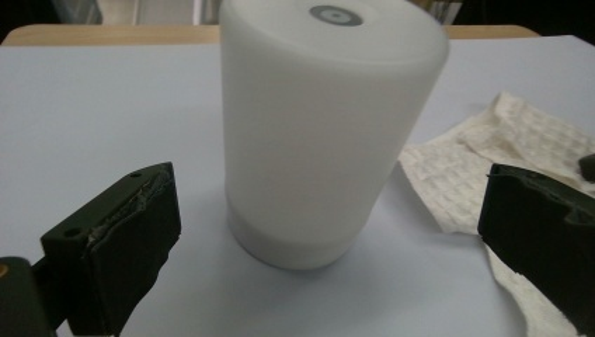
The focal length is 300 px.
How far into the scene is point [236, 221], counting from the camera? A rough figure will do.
Around 17 centimetres.

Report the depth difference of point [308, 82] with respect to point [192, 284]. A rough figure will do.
Around -6 centimetres.

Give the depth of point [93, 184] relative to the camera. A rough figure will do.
Around 19 centimetres.

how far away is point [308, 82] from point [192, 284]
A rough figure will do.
Around 12 centimetres.

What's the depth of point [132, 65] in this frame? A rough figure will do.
Around 29 centimetres.

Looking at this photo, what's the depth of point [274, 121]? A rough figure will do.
Around 11 centimetres.

